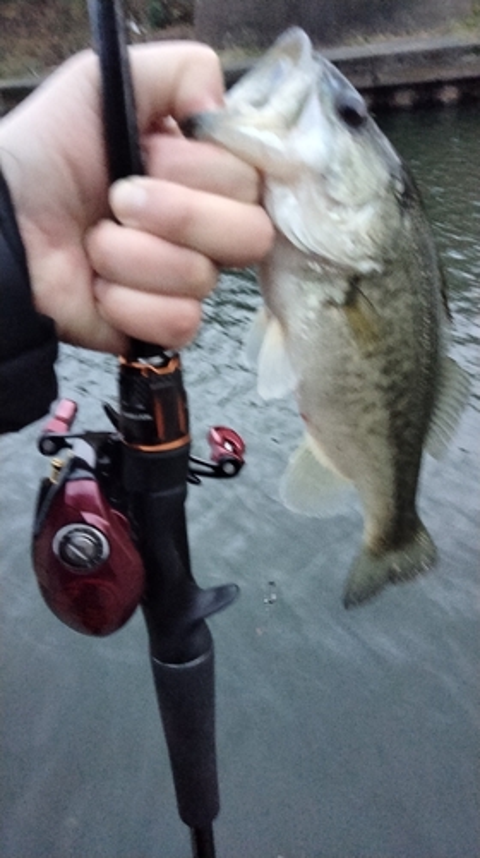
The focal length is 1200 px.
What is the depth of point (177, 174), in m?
0.327
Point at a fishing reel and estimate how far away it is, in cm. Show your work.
Position in the image: (98, 520)
Endpoints: (62, 620), (117, 416)
Apparent size = sqrt((117 - 62)**2 + (620 - 416)**2) = 211 px
Actual size ~ 6.8 cm
Depth = focal length * actual size / apparent size = 1200 * 6.8 / 211 = 38.7 cm
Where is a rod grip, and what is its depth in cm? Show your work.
Position in the image: (191, 735)
Endpoints: (184, 664), (199, 827)
Apparent size = sqrt((199 - 184)**2 + (827 - 664)**2) = 164 px
Actual size ~ 5.8 cm
Depth = focal length * actual size / apparent size = 1200 * 5.8 / 164 = 42.4 cm
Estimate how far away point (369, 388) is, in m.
0.385
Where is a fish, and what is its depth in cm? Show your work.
Position in the image: (343, 306)
Endpoints: (292, 28), (400, 579)
Apparent size = sqrt((400 - 292)**2 + (579 - 28)**2) = 561 px
Actual size ~ 17.3 cm
Depth = focal length * actual size / apparent size = 1200 * 17.3 / 561 = 37.0 cm
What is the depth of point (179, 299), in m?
0.337
